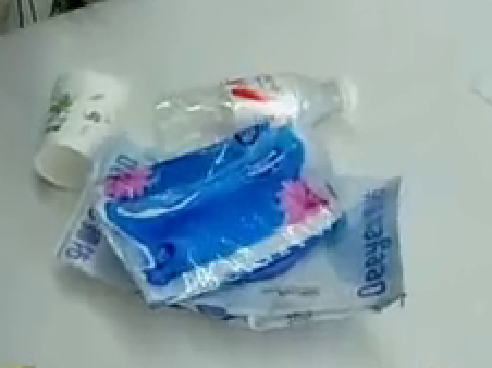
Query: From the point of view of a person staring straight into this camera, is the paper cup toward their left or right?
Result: right
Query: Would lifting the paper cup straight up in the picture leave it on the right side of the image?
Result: no
